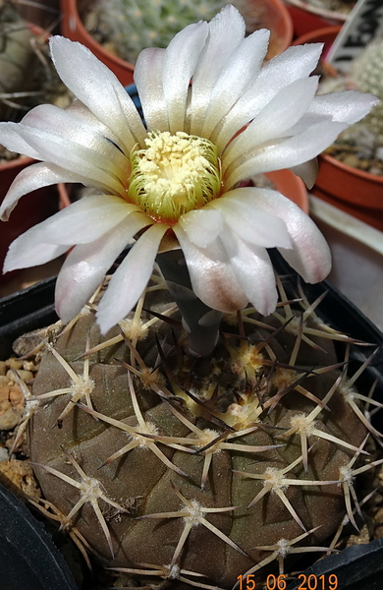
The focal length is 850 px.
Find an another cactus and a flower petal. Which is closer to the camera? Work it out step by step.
Another cactus: at (198, 439), depth ≈ 18.2 cm
Flower petal: at (284, 152), depth ≈ 15.3 cm
Comparison: 15.3 < 18.2
Closer: flower petal
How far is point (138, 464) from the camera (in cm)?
18.5
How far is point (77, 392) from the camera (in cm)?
18.9
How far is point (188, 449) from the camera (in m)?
0.18
